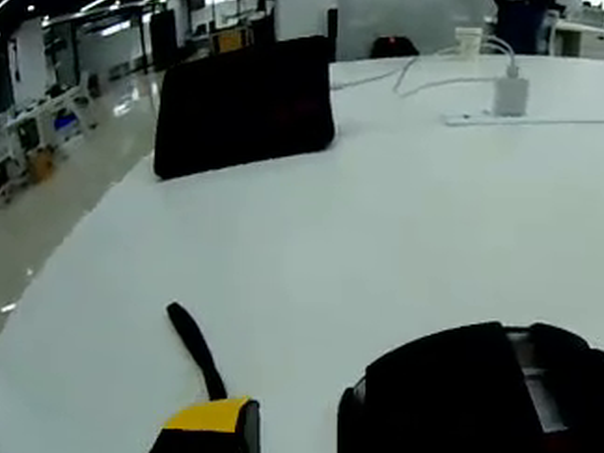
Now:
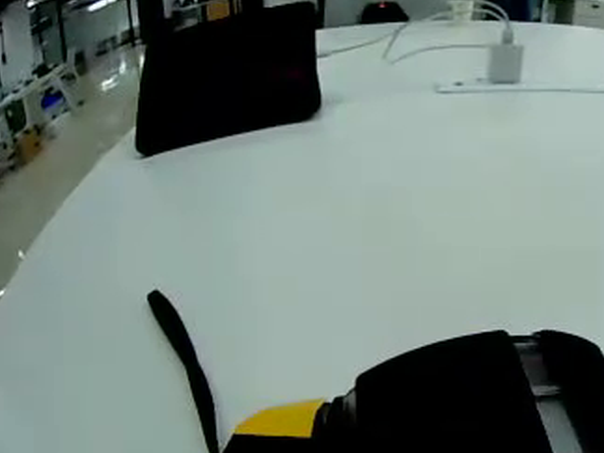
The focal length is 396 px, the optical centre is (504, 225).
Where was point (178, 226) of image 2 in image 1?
[196, 245]
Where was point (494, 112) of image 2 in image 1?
[502, 143]
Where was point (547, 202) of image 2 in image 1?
[551, 226]
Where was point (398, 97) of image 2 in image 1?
[408, 129]
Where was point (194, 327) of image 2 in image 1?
[210, 336]
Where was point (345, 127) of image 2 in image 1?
[358, 156]
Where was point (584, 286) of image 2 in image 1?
[586, 302]
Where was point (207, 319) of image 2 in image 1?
[225, 331]
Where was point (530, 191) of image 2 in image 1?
[535, 216]
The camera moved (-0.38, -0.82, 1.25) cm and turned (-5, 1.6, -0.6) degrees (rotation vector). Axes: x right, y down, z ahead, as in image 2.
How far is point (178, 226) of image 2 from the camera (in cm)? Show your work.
Same point in image 1: (196, 245)
Lens distortion: too large to triangulate
Depth by eye: about 22.5 cm
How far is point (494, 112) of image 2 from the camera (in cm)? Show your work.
Same point in image 1: (502, 143)
Lens distortion: small
Without the rotation = (502, 143) rotated by (5, -1.6, 0.6) degrees = (492, 106)
Shift in y = 106 - 112 = -6 px, too small to triangulate
Depth by eye: about 42.1 cm
